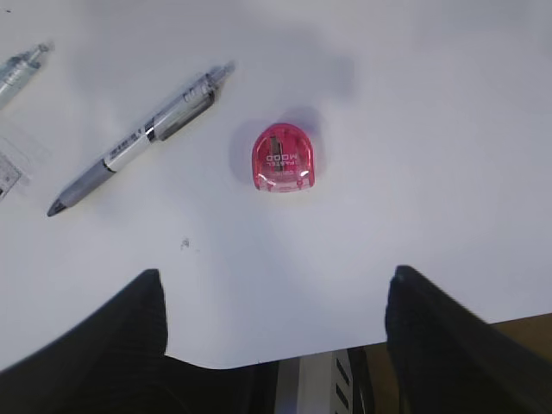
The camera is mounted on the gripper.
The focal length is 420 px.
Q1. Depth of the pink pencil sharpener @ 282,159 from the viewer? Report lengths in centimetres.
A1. about 24.3cm

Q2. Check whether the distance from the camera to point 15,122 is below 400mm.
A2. yes

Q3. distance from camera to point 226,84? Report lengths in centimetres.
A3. about 25.4cm

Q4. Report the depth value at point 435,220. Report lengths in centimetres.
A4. about 26.3cm

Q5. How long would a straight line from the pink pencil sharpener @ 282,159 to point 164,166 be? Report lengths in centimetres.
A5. about 7.9cm

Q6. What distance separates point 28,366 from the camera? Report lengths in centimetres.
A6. about 7.3cm

